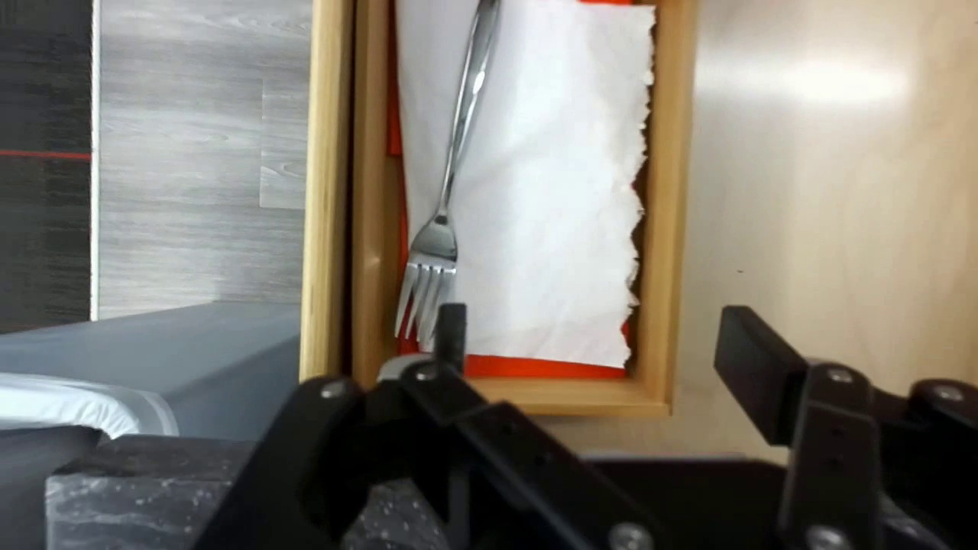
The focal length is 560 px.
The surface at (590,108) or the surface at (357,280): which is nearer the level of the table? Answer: the surface at (590,108)
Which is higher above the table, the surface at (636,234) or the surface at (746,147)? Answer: the surface at (636,234)
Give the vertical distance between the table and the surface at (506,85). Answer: 2.2 cm
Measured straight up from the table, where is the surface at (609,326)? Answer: 2.4 cm
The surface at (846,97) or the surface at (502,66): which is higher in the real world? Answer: the surface at (502,66)
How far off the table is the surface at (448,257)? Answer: 2.2 cm
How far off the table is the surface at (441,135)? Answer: 2.3 cm
